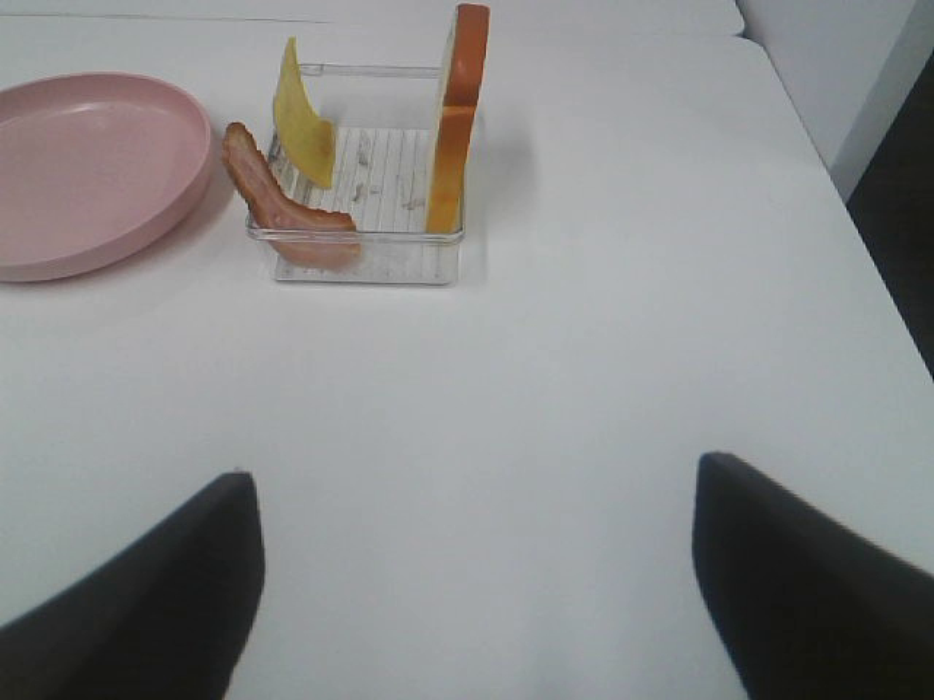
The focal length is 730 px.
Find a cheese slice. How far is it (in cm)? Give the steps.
Location: (307, 134)
Opposite edges: (280, 74), (329, 187)
Apparent span = √((329 − 280)² + (187 − 74)²) = 123 px
Real span ≈ 8.3 cm
Depth = focal length × real span / apparent span = 730 × 8.3 / 123 = 49.3 cm
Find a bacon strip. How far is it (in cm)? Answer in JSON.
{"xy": [273, 210], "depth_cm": 45.0}
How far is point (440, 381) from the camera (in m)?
0.42
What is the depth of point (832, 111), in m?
0.55
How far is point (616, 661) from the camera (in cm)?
32.7
